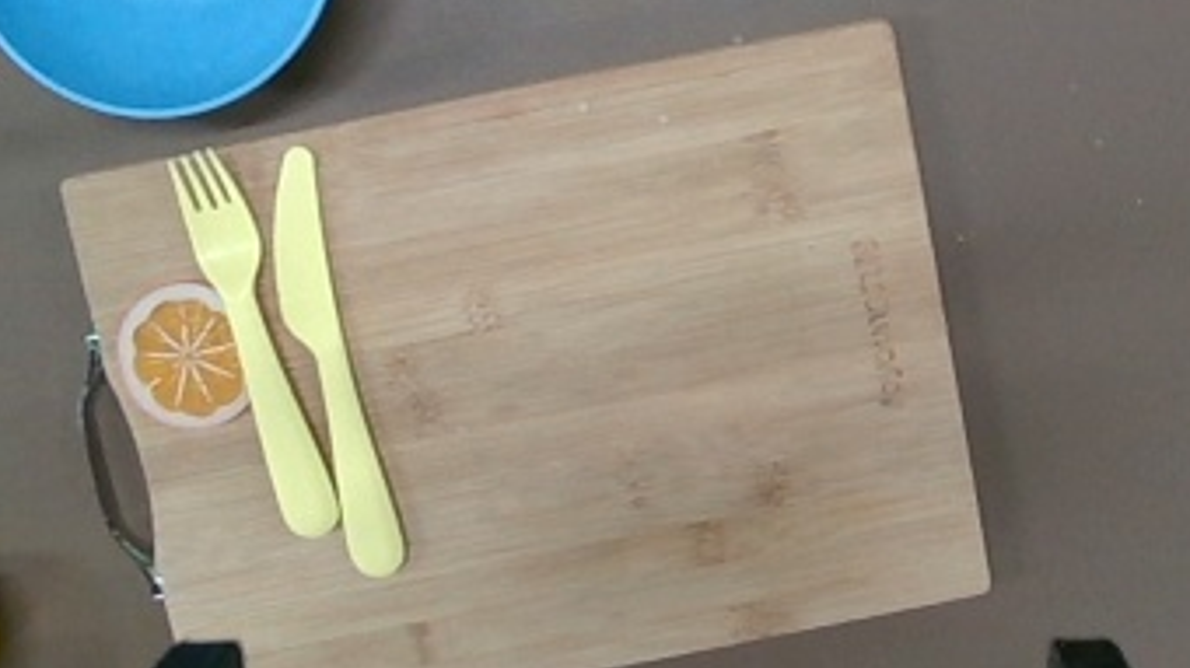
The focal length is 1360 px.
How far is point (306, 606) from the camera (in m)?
0.543
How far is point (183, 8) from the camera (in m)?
0.519
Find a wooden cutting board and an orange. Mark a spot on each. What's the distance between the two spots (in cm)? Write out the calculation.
Wooden cutting board: pixel (642, 299), depth ~ 53.6 cm
Orange: pixel (176, 354), depth ~ 52.8 cm
Offset across the image ~ 18.3 cm
Depth offset = 53.6 - 52.8 = 0.8 cm
Total distance = sqrt(offset across the image**2 + depth offset**2) = sqrt(18.3**2 + 0.8**2) = 18.3 cm
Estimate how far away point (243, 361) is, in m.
0.527
